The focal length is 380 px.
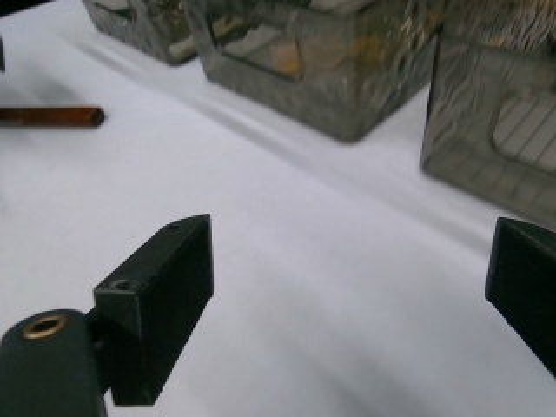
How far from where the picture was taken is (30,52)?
0.392 m

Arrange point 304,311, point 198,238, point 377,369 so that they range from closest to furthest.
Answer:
point 198,238 → point 377,369 → point 304,311

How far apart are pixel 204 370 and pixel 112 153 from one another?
0.544 ft

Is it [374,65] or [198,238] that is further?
[374,65]

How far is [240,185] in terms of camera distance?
217 millimetres

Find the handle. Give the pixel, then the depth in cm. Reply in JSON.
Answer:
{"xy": [30, 115], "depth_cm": 28.5}

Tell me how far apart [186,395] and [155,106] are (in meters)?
0.213

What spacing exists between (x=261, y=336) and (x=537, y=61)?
0.146 meters

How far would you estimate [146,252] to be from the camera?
0.079 m

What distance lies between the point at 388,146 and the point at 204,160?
111 millimetres

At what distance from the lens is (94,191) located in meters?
0.233

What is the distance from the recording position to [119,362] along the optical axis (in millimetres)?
68

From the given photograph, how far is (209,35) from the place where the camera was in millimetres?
261

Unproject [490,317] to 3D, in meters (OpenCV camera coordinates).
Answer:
(0.084, 0.043, 0.142)

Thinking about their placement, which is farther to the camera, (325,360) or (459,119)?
(459,119)

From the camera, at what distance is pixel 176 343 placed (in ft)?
0.258

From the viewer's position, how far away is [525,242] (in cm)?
7.9

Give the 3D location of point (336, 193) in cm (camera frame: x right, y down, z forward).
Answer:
(3.1, -0.8, 20.0)
